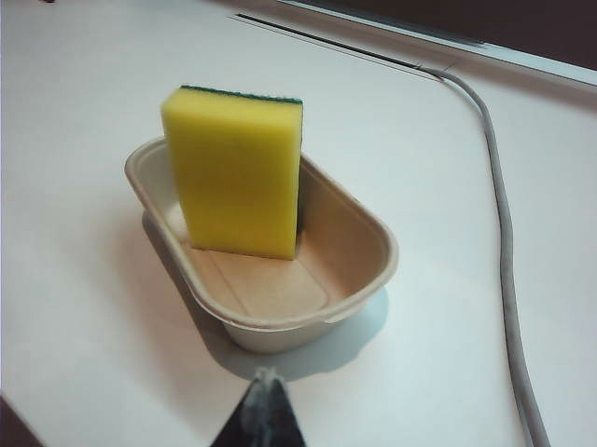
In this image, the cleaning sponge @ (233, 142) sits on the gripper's left.
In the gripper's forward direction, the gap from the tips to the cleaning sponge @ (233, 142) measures 5.6 in.
